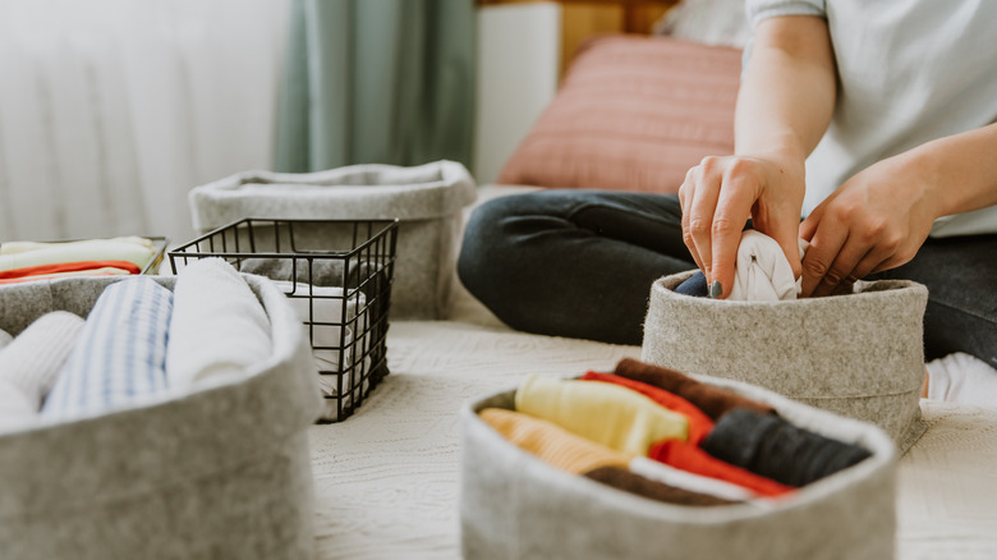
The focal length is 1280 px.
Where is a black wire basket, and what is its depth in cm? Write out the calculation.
Position in the image: (321, 289)
Edges: (252, 217), (387, 371)
Apparent size = √((387 - 252)² + (371 - 217)²) = 205 px
Real size ≈ 18.1 cm
Depth = focal length · real size / apparent size = 1280 · 18.1 / 205 = 113.0 cm
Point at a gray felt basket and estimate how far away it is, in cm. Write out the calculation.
Position in the image: (805, 348)
Edges: (644, 322), (923, 366)
Apparent size = √((923 - 644)² + (366 - 322)²) = 282 px
Real size ≈ 19.9 cm
Depth = focal length · real size / apparent size = 1280 · 19.9 / 282 = 90.3 cm
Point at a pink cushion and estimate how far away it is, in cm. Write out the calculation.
Position in the image: (632, 116)
Edges: (499, 178), (739, 70)
Apparent size = √((739 - 499)² + (178 - 70)²) = 263 px
Real size ≈ 37.8 cm
Depth = focal length · real size / apparent size = 1280 · 37.8 / 263 = 184.0 cm
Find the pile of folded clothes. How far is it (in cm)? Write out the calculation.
Position in the image: (667, 436)
Edges: (483, 409), (863, 459)
Apparent size = √((863 - 483)² + (459 - 409)²) = 383 px
Real size ≈ 21.7 cm
Depth = focal length · real size / apparent size = 1280 · 21.7 / 383 = 72.5 cm
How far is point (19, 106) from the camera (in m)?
1.762
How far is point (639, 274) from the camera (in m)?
1.279
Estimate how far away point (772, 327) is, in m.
0.887
